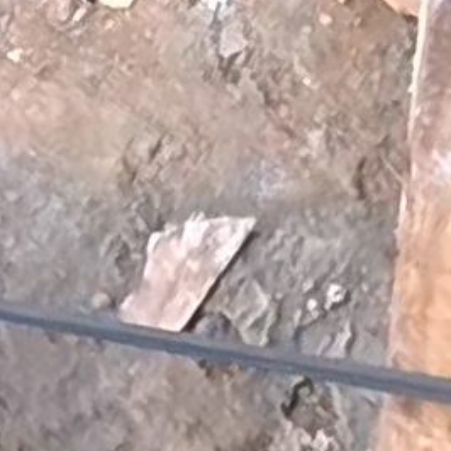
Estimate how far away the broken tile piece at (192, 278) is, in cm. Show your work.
Opposite edges: (121, 318), (254, 218)
True size: about 8.7 cm
Apparent size = sqrt((254 - 121)^2 + (318 - 218)^2) = 166 px
Focal length: about 1060 px
Depth = focal length * true size / apparent size = 1060 * 8.7 / 166 = 55.6 cm
